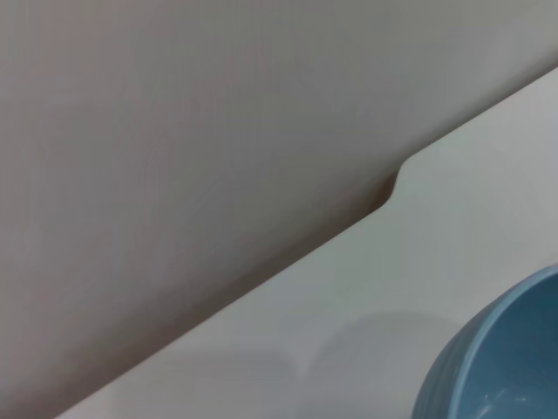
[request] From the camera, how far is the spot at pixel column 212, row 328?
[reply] About 33.9 cm
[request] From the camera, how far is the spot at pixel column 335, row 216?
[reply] About 43.2 cm
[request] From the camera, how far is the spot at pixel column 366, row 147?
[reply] About 39.5 cm
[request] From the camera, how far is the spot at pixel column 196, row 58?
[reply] About 23.8 cm
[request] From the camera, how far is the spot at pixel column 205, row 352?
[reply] About 32.9 cm
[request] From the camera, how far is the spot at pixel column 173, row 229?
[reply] About 30.8 cm
